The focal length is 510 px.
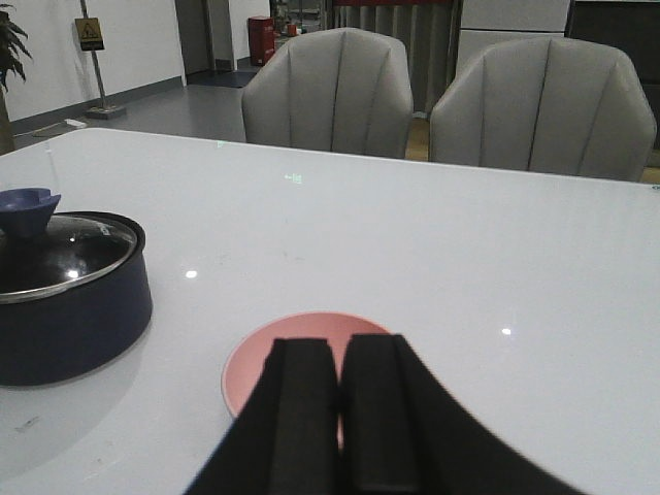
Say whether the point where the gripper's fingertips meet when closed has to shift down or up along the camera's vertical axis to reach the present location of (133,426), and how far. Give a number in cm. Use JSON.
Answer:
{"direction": "down", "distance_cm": 11.0}

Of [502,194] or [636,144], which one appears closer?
[502,194]

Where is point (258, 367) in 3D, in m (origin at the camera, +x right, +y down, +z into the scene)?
(-0.053, 0.101, 0.391)

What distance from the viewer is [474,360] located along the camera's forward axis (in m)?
0.44

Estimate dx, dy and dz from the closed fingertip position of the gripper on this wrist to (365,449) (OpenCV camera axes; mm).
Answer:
(3, 0, -41)

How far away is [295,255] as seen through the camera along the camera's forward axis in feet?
2.01

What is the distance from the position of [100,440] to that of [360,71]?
45.79 inches

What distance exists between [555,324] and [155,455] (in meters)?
0.37

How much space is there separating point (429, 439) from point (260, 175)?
31.60 inches

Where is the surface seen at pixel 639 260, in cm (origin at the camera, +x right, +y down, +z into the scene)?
(36.4, 2.9, 59.7)

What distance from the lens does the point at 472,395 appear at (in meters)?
0.41

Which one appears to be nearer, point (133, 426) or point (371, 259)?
point (133, 426)

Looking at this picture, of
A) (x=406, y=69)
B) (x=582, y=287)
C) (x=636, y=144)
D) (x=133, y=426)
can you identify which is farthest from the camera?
(x=406, y=69)

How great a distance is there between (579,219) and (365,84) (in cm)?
78.0

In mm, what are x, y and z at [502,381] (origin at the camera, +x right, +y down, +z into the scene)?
(145, 120, 422)

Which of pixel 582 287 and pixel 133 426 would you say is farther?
pixel 582 287

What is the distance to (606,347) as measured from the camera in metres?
0.46

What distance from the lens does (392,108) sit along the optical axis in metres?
1.26

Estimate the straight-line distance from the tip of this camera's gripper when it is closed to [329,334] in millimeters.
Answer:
296

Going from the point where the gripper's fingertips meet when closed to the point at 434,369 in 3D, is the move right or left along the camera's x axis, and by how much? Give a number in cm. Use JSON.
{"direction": "right", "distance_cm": 8.9}

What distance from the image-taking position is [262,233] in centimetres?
66.4

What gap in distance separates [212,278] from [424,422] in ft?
1.66

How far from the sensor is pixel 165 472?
34.6 centimetres

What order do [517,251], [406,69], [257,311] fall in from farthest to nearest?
[406,69] → [517,251] → [257,311]

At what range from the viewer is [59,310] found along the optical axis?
392mm

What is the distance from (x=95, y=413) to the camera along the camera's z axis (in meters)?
0.39

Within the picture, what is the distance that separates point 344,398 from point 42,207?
40.0 cm
